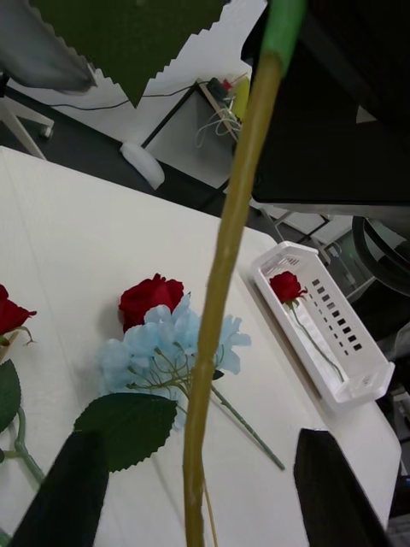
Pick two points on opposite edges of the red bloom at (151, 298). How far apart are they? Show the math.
Real size ≈ 8.3 cm
Edge pixels: (121, 311), (182, 285)
Size in pixels = √((182 - 121)² + (311 - 285)²) = 66 px
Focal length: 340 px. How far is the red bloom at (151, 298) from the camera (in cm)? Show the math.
Depth = focal length × real size / size in pixels = 340 × 8.3 / 66 = 42.8 cm
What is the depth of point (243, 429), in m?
0.466
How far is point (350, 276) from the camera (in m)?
5.329
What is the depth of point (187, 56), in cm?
206.7
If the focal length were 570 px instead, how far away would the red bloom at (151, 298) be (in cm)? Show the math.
Depth = focal length × real size / size in pixels = 570 × 8.3 / 66 = 71.7 cm
